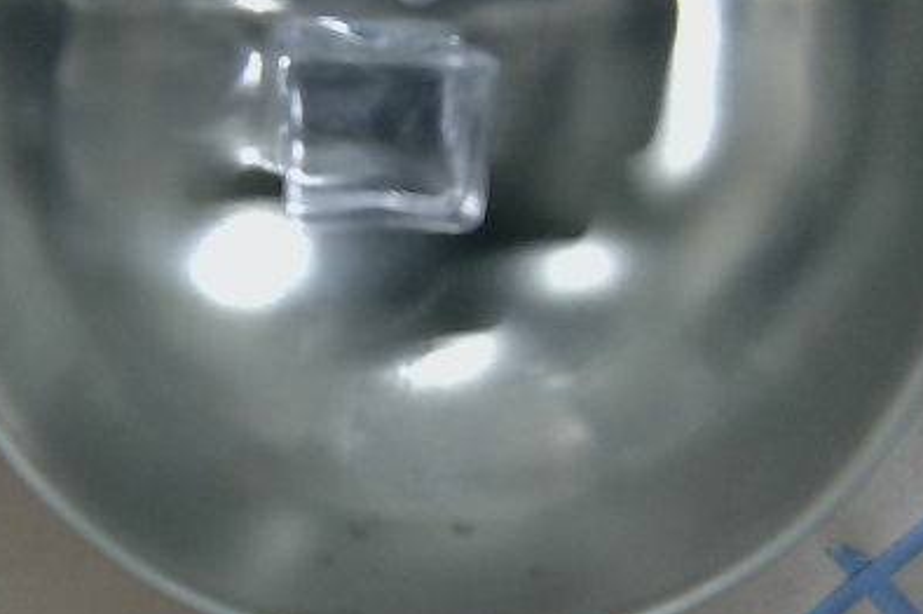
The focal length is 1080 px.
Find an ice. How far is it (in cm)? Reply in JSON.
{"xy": [385, 97], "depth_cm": 12.2}
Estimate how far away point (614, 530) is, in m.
0.113
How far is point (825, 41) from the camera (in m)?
0.127
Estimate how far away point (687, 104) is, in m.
0.130
